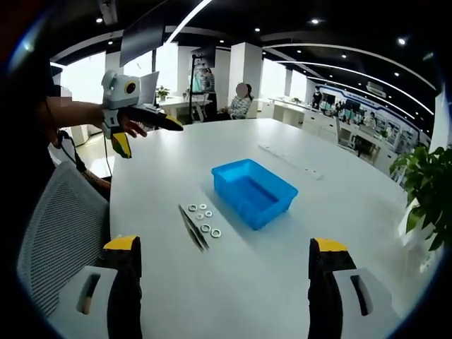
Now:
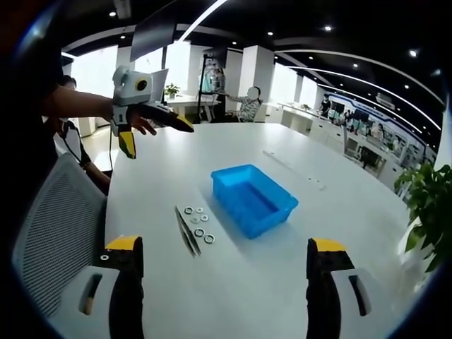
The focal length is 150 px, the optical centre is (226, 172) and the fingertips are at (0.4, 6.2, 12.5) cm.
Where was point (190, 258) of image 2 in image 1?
[198, 254]
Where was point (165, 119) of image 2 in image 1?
[155, 121]
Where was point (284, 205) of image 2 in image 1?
[285, 195]
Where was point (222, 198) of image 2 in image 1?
[224, 193]
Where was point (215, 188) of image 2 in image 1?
[216, 185]
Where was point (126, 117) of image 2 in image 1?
[118, 119]
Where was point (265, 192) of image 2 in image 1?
[265, 185]
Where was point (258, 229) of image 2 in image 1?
[262, 220]
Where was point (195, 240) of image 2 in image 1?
[202, 236]
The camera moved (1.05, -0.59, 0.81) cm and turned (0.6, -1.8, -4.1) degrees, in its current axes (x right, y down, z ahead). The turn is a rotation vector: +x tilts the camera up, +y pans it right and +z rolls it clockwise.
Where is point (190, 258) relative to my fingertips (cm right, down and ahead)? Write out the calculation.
Same point in image 1: (198, 254)
Lens distortion: too large to triangulate
Depth by eye ≈ 20.6 cm
Right of the camera ≈ -5.9 cm
Down from the camera ≈ 13.8 cm
From the fingertips = (right, down, depth) - fingertips = (-5.9, 13.8, 20.6) - (0.4, 6.2, 12.5) = (-6.3, 7.6, 8.1) cm
Between the fingers? no
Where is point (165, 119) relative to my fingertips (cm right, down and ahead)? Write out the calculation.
Same point in image 1: (155, 121)
Lens distortion: too large to triangulate
Depth by eye ≈ 27.3 cm
Right of the camera ≈ -12.5 cm
Down from the camera ≈ -10.8 cm
From the fingertips = (right, down, depth) - fingertips = (-12.5, -10.8, 27.3) - (0.4, 6.2, 12.5) = (-12.9, -17.0, 14.8) cm
Between the fingers? no
